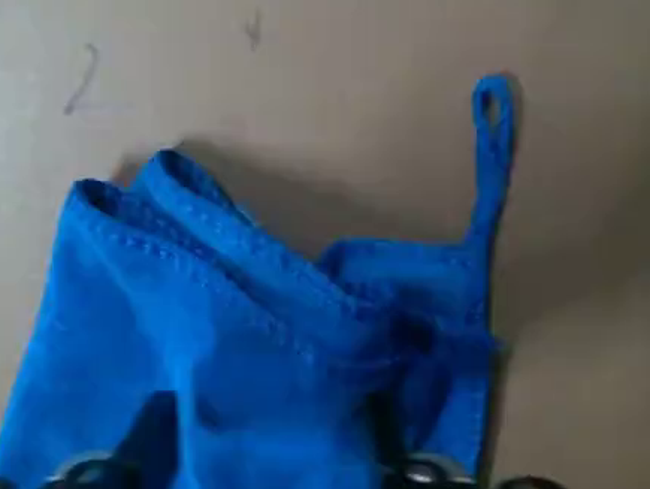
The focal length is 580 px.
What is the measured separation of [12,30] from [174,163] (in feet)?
0.171

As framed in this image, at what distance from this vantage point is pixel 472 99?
0.485ft

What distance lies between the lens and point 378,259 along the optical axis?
16.1cm

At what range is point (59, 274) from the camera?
152mm

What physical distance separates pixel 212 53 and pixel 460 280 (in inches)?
3.53

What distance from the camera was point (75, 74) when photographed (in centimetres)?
14.4

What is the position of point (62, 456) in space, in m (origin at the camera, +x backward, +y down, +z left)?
(-0.180, 0.066, 0.082)

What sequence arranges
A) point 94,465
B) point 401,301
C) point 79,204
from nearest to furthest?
1. point 94,465
2. point 79,204
3. point 401,301

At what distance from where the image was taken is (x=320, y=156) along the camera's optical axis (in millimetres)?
154

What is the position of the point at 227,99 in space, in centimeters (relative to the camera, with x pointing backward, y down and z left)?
(-14.7, -3.8, 2.5)

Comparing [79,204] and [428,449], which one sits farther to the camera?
[428,449]

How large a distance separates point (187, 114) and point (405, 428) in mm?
105

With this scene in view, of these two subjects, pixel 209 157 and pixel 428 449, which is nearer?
pixel 209 157

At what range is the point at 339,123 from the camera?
150 mm

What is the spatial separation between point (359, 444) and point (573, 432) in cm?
8.1

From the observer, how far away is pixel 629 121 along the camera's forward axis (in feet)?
0.497

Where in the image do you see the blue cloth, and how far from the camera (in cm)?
[244,347], 14.3 cm

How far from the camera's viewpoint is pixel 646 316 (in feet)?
0.580
